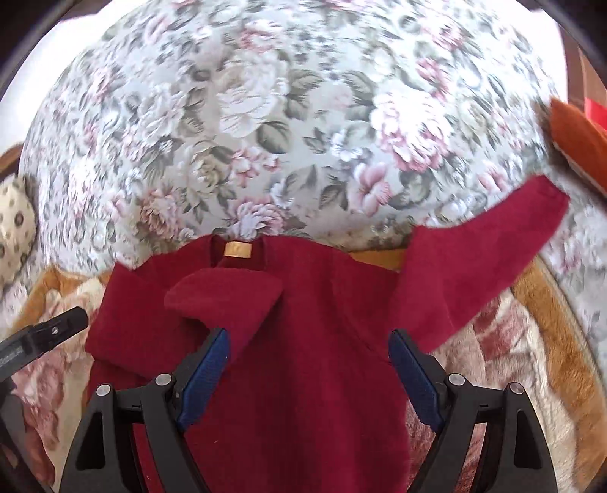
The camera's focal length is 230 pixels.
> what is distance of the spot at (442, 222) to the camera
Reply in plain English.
Somewhere near 28.5 cm.
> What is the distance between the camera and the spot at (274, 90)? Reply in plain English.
Depth: 24.2 cm.
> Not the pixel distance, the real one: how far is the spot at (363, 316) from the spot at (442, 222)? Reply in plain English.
My estimate is 19.7 cm.
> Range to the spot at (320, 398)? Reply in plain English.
Maybe 15.1 cm.
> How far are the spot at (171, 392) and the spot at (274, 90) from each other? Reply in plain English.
I get 33.3 cm.
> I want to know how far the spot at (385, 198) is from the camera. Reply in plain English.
Around 27.4 cm.
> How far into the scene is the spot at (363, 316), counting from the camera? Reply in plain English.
Roughly 20.2 cm from the viewpoint.
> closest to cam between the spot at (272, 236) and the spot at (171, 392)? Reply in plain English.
The spot at (171, 392).
